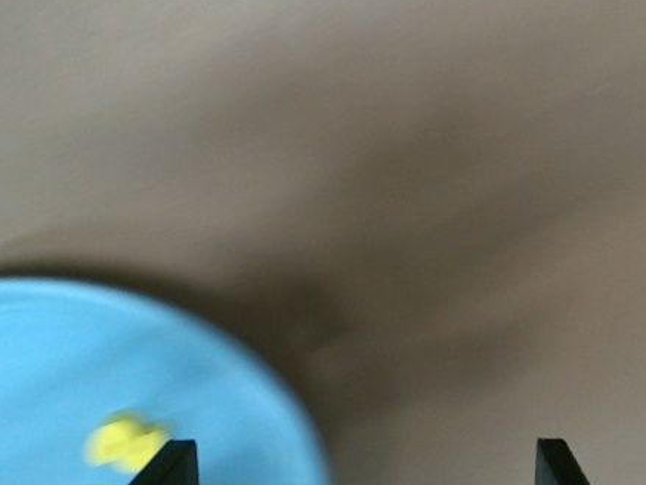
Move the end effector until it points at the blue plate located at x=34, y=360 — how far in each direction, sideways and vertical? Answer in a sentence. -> The horizontal and vertical correction to target the blue plate is 4.9 inches to the left and 0.5 inches up.
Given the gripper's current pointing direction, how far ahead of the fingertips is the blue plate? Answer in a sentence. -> To be level with the blue plate, the gripper must still advance 1.8 inches.
